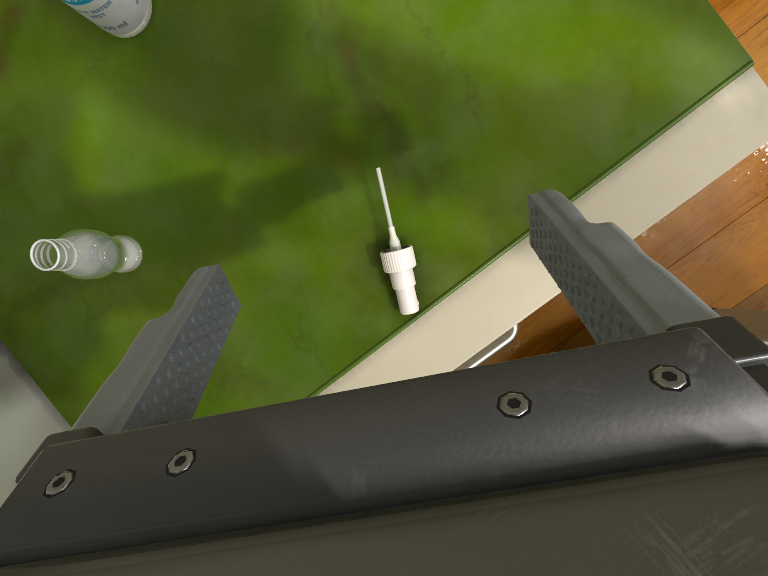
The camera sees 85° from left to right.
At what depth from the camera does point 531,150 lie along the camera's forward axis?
0.887 ft

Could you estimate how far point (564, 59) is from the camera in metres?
0.264

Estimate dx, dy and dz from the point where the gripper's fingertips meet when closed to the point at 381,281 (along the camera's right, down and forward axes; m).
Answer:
(0.002, 0.008, 0.134)

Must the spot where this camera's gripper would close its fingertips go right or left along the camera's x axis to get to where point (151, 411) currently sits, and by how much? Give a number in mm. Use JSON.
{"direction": "left", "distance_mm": 54}

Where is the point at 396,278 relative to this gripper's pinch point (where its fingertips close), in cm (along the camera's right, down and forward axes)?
(1.2, 0.6, 11.7)

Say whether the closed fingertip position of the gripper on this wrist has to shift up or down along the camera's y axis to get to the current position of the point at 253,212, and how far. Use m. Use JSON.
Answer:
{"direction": "up", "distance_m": 0.040}

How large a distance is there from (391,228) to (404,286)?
38 mm

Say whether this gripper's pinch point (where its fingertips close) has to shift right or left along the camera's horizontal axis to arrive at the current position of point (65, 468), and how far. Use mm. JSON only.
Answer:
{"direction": "left", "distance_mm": 48}

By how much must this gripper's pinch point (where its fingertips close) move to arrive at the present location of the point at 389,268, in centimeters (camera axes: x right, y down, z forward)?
(0.7, 0.0, 11.4)

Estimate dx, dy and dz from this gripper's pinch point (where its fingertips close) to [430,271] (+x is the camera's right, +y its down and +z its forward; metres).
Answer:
(0.035, 0.001, 0.131)

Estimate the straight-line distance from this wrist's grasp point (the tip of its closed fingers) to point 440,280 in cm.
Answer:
13.8

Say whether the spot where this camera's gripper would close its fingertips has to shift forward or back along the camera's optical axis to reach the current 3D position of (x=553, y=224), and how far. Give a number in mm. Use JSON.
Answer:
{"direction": "back", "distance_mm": 31}

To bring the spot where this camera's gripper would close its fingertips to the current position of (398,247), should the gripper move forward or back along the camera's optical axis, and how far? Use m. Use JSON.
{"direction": "forward", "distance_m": 0.116}

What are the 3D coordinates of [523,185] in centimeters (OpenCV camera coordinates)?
(9.1, -6.7, 27.3)

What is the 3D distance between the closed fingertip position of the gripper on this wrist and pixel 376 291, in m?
0.136

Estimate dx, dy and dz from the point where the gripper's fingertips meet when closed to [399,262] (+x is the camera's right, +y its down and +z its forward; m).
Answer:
(0.013, -0.004, 0.110)

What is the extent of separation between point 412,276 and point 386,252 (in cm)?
2.4

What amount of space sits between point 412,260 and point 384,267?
1.9cm

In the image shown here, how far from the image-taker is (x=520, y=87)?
0.878ft

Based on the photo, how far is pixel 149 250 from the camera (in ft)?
0.980
